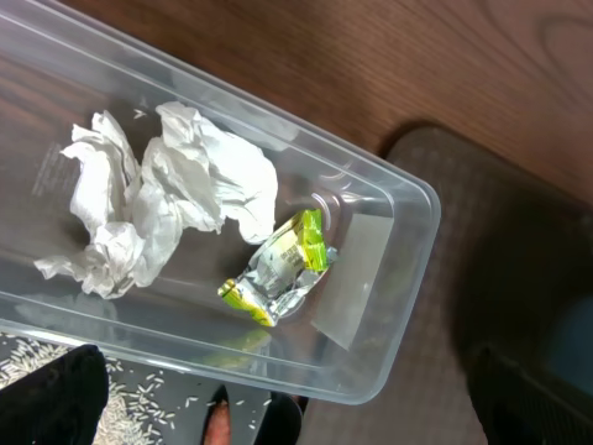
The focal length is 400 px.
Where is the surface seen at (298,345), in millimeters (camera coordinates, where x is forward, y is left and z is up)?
(308, -1, -94)

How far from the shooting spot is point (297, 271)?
29.2 cm

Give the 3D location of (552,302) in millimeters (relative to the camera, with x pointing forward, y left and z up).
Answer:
(412, -260, -81)

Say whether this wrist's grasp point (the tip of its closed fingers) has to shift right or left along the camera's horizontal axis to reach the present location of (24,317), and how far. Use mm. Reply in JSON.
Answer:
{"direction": "left", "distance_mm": 112}

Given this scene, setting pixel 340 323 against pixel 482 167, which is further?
pixel 482 167

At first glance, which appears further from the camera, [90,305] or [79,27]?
[90,305]

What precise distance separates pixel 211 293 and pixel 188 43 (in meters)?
0.173

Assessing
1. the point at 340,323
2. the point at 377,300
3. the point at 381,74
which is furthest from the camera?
the point at 381,74

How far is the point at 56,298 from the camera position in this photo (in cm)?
22.2

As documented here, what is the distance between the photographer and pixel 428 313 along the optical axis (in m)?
0.356

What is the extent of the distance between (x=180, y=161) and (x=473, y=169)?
26.7 centimetres

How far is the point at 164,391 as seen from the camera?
274mm

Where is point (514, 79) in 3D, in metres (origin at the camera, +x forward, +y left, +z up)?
(0.379, -0.204, 0.134)

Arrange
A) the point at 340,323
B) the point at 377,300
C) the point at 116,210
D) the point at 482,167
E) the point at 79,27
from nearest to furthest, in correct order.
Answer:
the point at 79,27 → the point at 116,210 → the point at 377,300 → the point at 340,323 → the point at 482,167

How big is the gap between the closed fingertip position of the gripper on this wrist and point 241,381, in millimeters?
118

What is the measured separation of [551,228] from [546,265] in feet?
0.122

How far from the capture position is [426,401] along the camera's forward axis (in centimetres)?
36.1

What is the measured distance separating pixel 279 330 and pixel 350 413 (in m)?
0.099

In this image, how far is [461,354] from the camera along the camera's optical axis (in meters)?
0.373

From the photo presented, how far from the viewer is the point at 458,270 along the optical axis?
366 millimetres

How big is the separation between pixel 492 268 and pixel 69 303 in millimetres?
349

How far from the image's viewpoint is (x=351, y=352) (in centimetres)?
24.9

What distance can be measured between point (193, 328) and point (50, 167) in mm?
138

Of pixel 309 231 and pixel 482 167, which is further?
pixel 482 167

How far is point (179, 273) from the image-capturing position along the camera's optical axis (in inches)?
10.80

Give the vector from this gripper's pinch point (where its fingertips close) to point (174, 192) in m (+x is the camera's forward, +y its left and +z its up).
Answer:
(0.126, 0.064, 0.051)

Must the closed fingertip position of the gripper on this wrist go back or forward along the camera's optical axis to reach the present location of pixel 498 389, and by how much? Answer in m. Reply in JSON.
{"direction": "back", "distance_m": 0.018}
